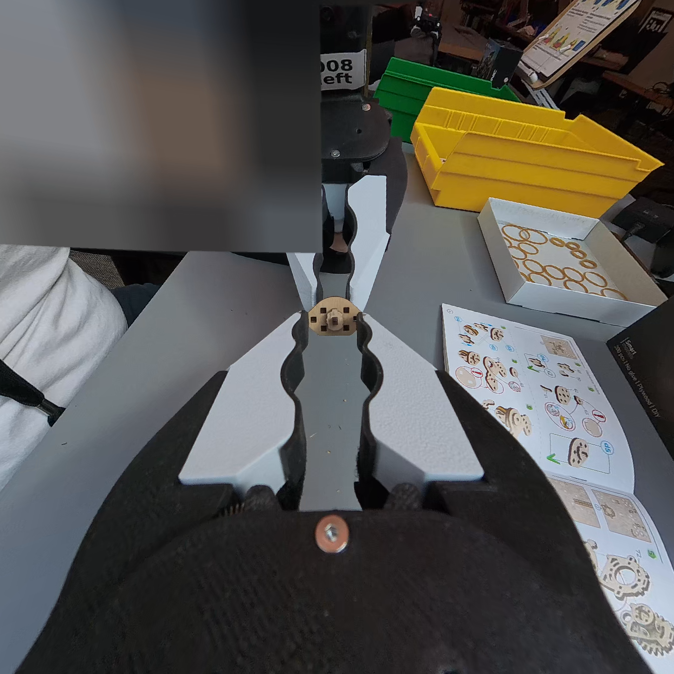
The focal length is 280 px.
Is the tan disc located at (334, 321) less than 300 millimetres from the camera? Yep
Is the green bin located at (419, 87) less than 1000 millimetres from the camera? Yep
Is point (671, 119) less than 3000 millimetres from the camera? Yep
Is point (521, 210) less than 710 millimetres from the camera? Yep
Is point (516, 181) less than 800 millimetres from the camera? Yep
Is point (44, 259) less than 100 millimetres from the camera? Nope
